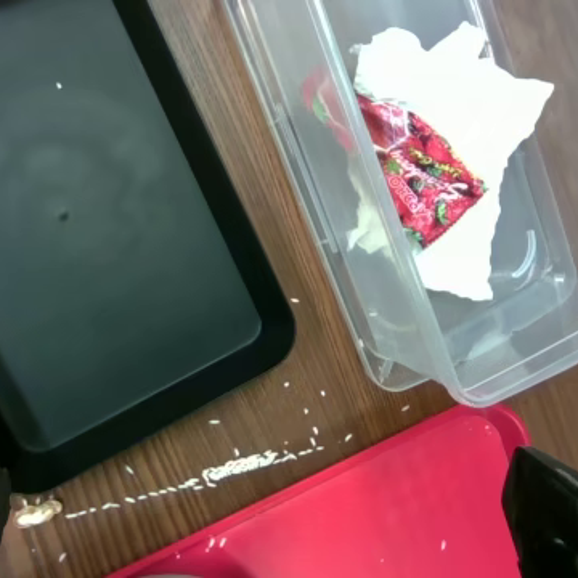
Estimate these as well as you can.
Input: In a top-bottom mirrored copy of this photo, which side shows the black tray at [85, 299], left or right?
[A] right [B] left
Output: B
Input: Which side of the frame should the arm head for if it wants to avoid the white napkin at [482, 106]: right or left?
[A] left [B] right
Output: A
